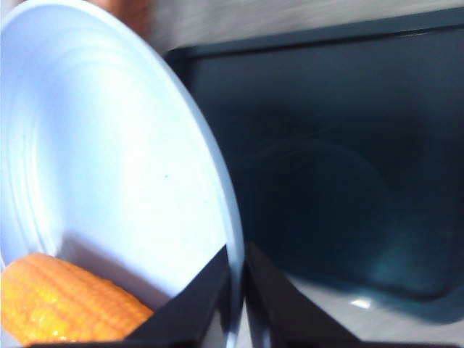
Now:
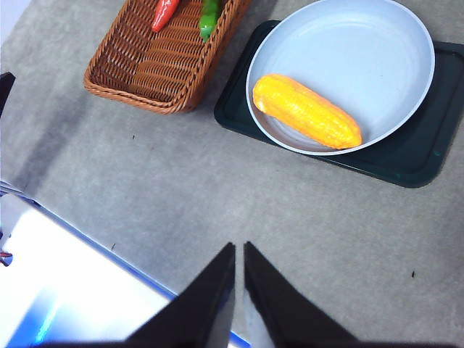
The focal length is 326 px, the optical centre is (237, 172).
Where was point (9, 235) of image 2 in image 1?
out of view
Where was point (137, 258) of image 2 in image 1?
out of view
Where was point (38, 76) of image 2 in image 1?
out of view
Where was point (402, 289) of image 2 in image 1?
out of view
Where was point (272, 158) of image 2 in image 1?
hidden
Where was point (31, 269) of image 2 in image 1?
out of view
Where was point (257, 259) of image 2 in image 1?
on the gripper
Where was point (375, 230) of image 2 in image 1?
out of view
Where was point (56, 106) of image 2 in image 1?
out of view
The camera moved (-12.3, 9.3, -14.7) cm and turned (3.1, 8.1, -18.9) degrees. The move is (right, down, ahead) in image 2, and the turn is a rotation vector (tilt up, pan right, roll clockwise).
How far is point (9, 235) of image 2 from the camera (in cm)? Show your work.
In image 1: out of view, so can't triangulate
Estimated depth ~ 50.1 cm
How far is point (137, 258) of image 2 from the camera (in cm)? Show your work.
In image 1: out of view, so can't triangulate
Estimated depth ~ 40.8 cm
